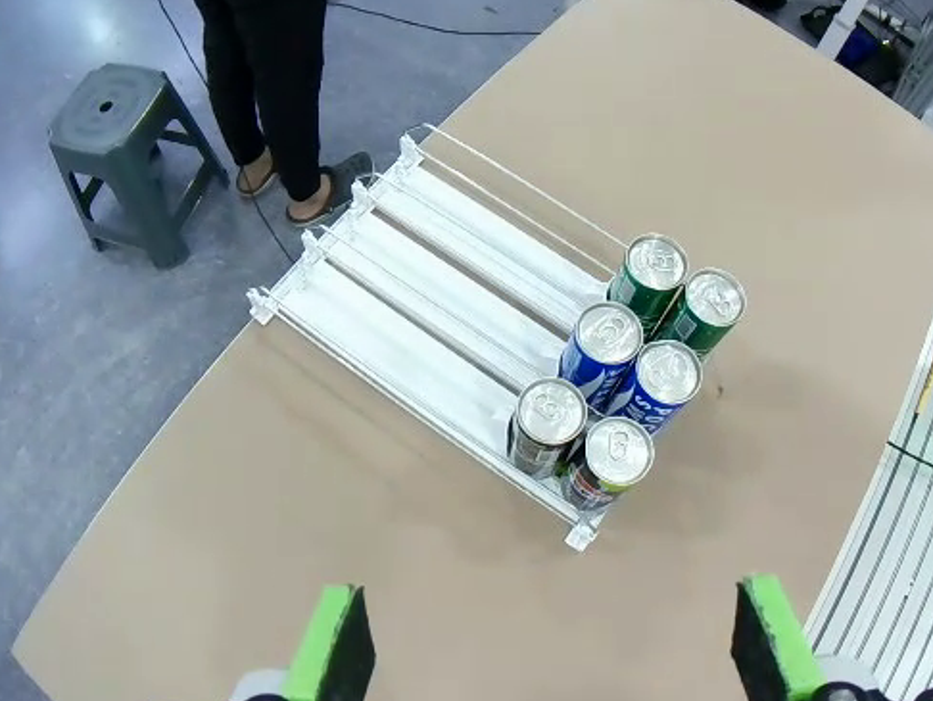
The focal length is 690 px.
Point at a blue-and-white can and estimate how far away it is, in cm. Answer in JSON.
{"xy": [603, 342], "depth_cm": 50.7}
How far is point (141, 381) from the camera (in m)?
1.443
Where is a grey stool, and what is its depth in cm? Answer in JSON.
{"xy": [104, 133], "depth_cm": 119.1}
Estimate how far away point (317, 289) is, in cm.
63.5
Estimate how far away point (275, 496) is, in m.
0.568
